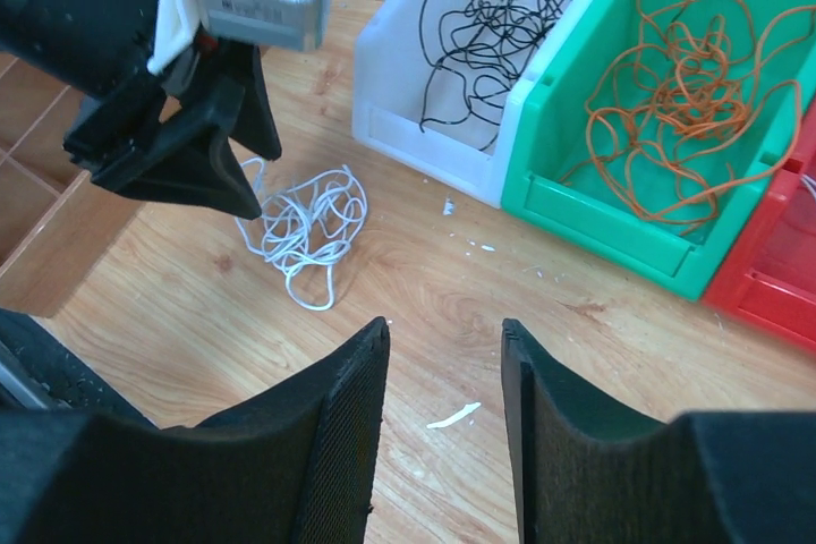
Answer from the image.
The wooden organiser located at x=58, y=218, relative to the gripper: left side or right side?
=> left
Would a 300 mm advance of the TCP along its approach vector fall short of the wooden organiser? (yes/no)
=> No
